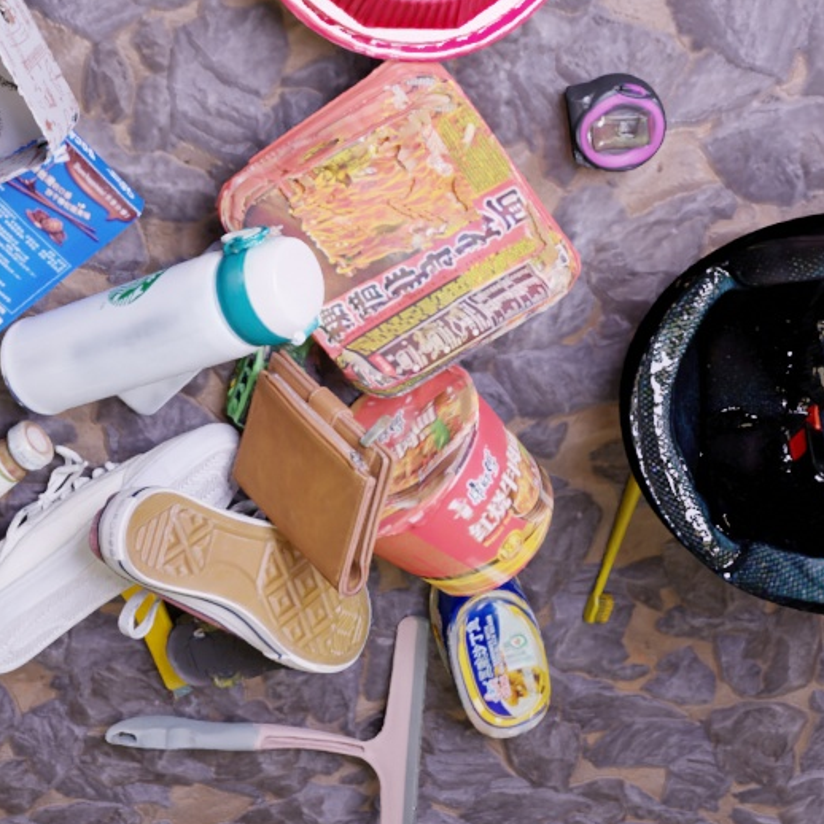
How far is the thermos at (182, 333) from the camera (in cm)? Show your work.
Edges: (11, 394), (320, 268)
True span parallel to the image plane ~ 20.4 cm
Span in pixels = sqrt((320 - 11)**2 + (394 - 268)**2) = 334 px
Focal length ~ 1460 px
Depth = focal length * true span / span in pixels = 1460 * 20.4 / 334 = 89.2 cm
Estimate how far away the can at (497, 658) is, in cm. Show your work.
Edges: (442, 591), (500, 739)
True span parallel to the image plane ~ 11.8 cm
Span in pixels = sqrt((500 - 442)**2 + (739 - 591)**2) = 159 px
Depth = focal length * true span / span in pixels = 1460 * 11.8 / 159 = 108.4 cm
